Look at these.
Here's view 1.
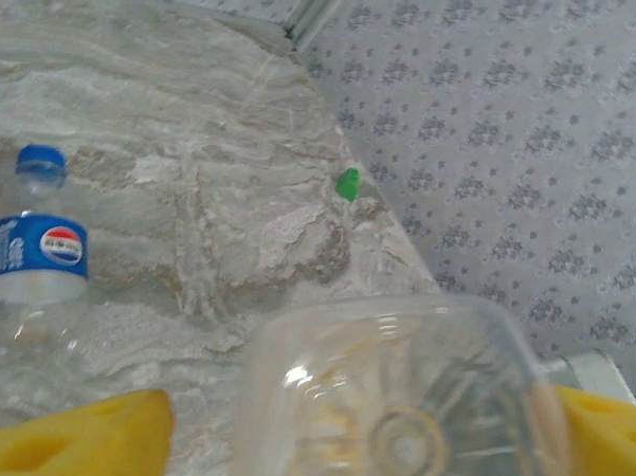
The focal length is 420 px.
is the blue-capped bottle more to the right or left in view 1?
left

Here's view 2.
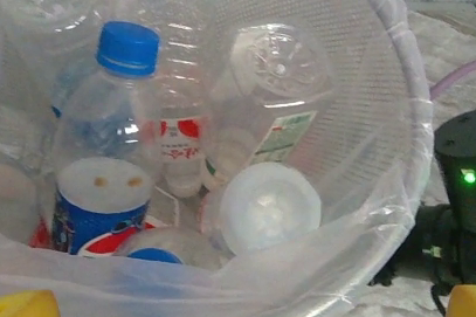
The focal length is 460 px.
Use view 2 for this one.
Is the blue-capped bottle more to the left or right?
left

